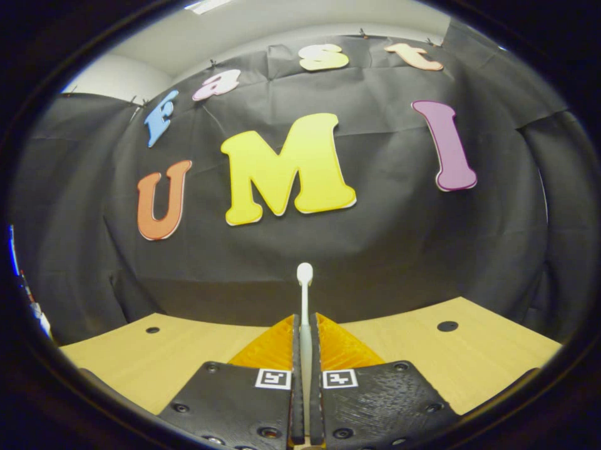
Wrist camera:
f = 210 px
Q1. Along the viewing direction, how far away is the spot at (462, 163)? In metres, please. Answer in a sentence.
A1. From the lens, the spot at (462, 163) is about 0.371 m away.

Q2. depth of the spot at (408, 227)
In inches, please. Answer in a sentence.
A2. The camera is separated from the spot at (408, 227) by 17.3 in.

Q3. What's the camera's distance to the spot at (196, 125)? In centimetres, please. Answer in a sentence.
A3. The spot at (196, 125) lies at roughly 60.9 cm from the camera.

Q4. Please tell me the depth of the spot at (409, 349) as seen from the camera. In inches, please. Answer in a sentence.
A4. Looking through the camera, the spot at (409, 349) is about 11.2 in away.

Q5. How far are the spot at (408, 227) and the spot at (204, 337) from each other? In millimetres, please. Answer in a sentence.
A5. The estimated distance from the spot at (204, 337) to the spot at (408, 227) is 646 mm.

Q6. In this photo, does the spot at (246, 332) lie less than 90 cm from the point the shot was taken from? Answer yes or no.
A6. yes

